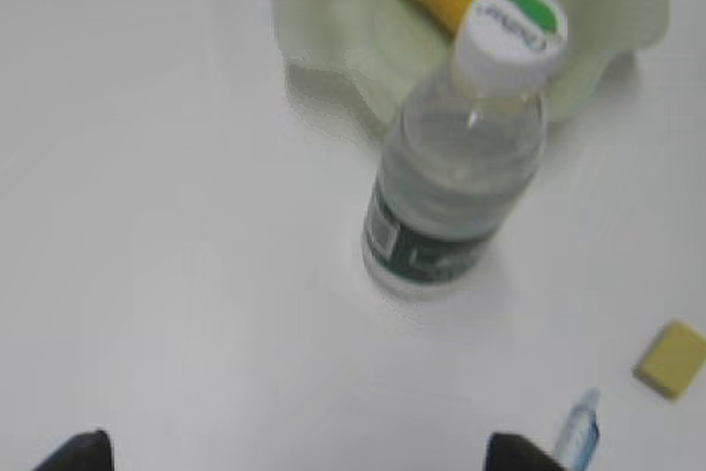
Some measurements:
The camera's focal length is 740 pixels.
If I tell someone standing where the camera is to look right of the eraser to find the bottle near (452, 179), is that correct advice?
[A] yes [B] no
B
To avoid crossing, the arm entering from the image's left edge should take which object, the bottle near (452, 179) or the eraser?
[A] the eraser [B] the bottle
B
